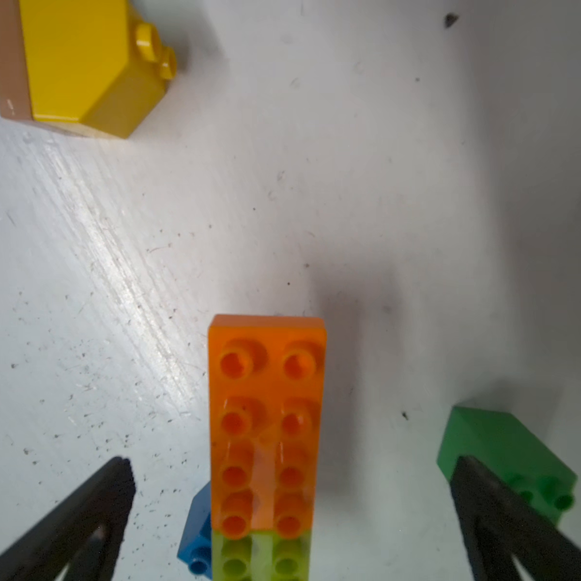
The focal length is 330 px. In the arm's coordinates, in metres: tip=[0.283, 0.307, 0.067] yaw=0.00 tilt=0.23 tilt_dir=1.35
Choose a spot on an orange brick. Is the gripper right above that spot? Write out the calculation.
Orange brick: pixel (265, 402)
Going straight down, the gripper lands at: (290, 473)
Error right in the image ≈ -0.007 m
Error up in the image ≈ 0.021 m
Image right, in the arm's axes = (cos(yaw), sin(yaw)) = (cos(0.00), sin(0.00)) = (1.000, 0.000)
Image up, in the arm's axes = (-sin(yaw), cos(yaw)) = (0.000, 1.000)
Move = error right · image right + error up · image up = -0.007 · (1.000, 0.000) + 0.021 · (0.000, 1.000) = (-0.007, 0.021) m
Target = tip + move = (0.283, 0.307) + (-0.007, 0.021) = (0.276, 0.328) m
Length of the move = √((-0.007)² + 0.021²) = 0.022 m
Lined up (within 0.02 m)? 0.022 ≥ 0.02, so no
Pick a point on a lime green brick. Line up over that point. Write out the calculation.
Lime green brick: pixel (261, 556)
Going straight down, the gripper lands at: (290, 473)
Error right in the image ≈ -0.009 m
Error up in the image ≈ -0.032 m
Image right, in the arm's axes = (cos(yaw), sin(yaw)) = (cos(0.00), sin(0.00)) = (1.000, 0.000)
Image up, in the arm's axes = (-sin(yaw), cos(yaw)) = (0.000, 1.000)
Move = error right · image right + error up · image up = -0.009 · (1.000, 0.000) + (-0.032) · (0.000, 1.000) = (-0.009, -0.032) m
Target = tip + move = (0.283, 0.307) + (-0.009, -0.032) = (0.274, 0.275) m
Length of the move = √((-0.009)² + (-0.032)²) = 0.033 m
Already lined up (within 0.02 m)? 0.033 ≥ 0.02, so no
